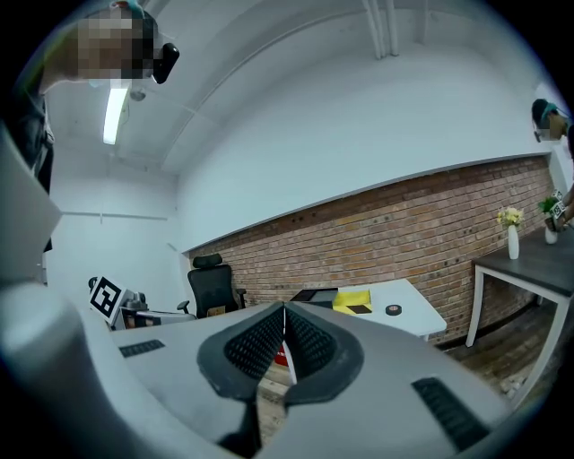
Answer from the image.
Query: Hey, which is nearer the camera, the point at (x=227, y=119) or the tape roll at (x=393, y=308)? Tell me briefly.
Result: Going with the tape roll at (x=393, y=308).
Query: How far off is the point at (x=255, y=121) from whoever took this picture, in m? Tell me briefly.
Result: Depth: 1.24 m.
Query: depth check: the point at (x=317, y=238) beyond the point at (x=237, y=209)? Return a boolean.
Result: false
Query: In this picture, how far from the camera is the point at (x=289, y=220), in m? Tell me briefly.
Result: Its depth is about 1.20 m.
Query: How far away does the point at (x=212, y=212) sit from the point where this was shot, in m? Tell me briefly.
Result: It's roughly 1.54 m from the lens.
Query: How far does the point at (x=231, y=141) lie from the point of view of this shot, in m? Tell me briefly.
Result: 1.41 m from the camera.
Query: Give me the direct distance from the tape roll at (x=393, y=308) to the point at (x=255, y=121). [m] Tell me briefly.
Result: About 1.95 m.
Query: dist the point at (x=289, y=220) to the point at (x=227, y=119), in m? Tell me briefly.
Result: 1.74 m
